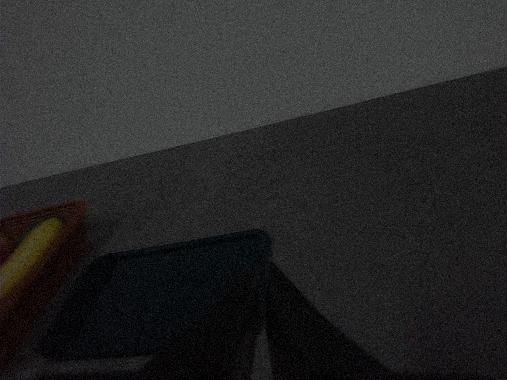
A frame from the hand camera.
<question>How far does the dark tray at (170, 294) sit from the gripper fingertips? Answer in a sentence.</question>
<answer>The separation between the fingertips and the dark tray at (170, 294) measures 33.0 cm.</answer>
